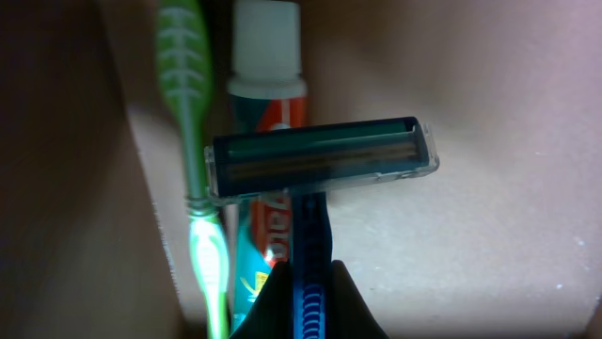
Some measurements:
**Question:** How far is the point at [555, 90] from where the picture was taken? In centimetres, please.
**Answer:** 9.8 centimetres

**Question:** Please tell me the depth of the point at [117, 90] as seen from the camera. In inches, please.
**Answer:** 3.9 inches

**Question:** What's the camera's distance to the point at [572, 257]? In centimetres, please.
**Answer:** 12.5 centimetres

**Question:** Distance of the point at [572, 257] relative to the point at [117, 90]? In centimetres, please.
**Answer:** 18.5 centimetres

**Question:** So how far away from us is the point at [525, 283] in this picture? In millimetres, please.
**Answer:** 131 millimetres

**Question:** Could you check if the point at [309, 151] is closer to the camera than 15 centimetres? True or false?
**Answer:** True

